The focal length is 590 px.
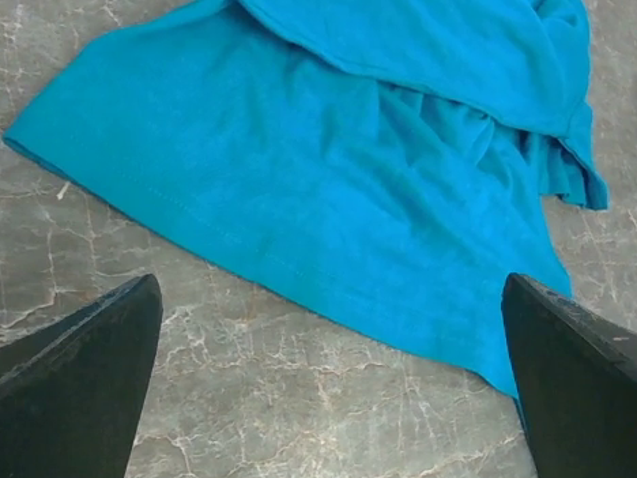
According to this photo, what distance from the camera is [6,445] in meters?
0.081

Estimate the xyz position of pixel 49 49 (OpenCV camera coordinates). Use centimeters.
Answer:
(-10.0, -7.1, 21.9)

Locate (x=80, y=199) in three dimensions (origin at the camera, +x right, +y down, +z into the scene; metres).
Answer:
(-0.086, -0.015, 0.216)

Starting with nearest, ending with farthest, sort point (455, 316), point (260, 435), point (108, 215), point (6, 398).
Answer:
point (6, 398) → point (108, 215) → point (260, 435) → point (455, 316)

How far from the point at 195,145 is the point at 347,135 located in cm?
8.3

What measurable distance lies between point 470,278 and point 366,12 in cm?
15.4

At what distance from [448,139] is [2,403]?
0.282 m

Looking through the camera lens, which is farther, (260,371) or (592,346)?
(260,371)

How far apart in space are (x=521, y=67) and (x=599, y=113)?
7.20 inches

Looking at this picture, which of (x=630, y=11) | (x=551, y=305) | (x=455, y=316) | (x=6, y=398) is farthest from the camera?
(x=630, y=11)

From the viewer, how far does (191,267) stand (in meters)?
0.238

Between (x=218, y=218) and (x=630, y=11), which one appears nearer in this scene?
(x=218, y=218)

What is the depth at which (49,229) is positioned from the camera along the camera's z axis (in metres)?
0.208

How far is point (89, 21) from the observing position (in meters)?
0.231

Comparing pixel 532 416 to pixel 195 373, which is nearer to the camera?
pixel 532 416

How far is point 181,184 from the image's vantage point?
0.782 feet

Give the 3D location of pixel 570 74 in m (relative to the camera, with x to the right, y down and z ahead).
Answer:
(0.179, -0.116, 0.404)

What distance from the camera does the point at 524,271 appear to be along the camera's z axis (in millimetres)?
357

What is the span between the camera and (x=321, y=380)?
0.870 feet

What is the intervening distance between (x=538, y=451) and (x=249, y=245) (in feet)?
0.506

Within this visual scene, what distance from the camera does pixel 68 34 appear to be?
225mm

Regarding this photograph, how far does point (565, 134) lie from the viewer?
408 mm
